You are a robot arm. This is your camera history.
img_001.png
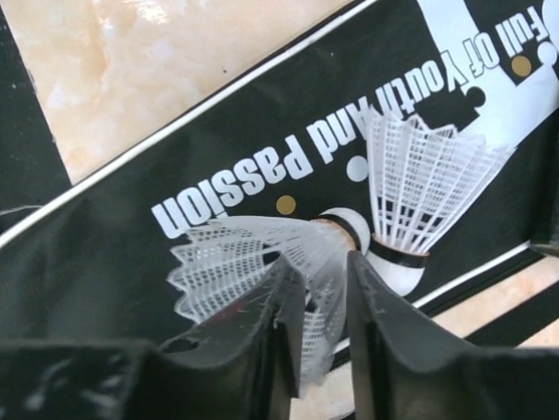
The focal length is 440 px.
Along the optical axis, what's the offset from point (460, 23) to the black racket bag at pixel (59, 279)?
about -3.7 cm
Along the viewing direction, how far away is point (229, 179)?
about 18.7 cm
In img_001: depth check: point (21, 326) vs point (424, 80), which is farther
point (424, 80)
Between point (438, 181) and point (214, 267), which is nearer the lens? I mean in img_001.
point (438, 181)
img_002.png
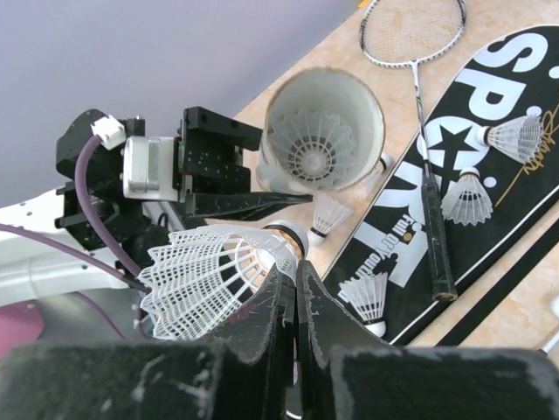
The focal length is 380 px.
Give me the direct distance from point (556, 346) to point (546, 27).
about 47.8 cm
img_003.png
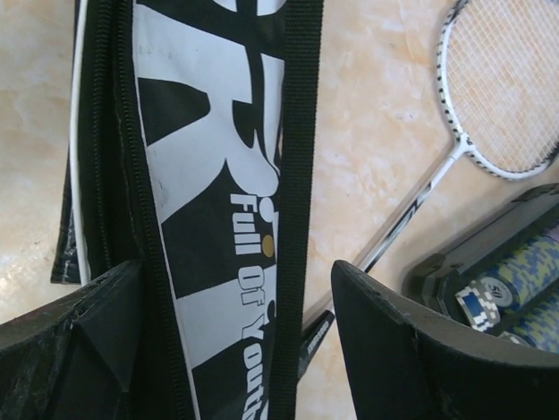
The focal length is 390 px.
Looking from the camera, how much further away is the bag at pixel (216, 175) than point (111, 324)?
about 7.1 cm
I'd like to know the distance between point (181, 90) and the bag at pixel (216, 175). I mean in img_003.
about 4.0 cm
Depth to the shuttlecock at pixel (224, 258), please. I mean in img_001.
about 18.4 cm
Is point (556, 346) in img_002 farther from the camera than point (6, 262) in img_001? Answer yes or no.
yes
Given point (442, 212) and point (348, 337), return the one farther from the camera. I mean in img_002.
point (442, 212)
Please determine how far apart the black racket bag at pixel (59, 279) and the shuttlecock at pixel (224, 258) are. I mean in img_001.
about 6.1 cm
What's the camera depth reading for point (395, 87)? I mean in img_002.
about 66.1 cm
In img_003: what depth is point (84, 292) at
about 10.1 cm
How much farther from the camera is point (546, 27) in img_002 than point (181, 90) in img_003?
39.5 cm
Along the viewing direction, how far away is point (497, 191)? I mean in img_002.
about 49.6 cm
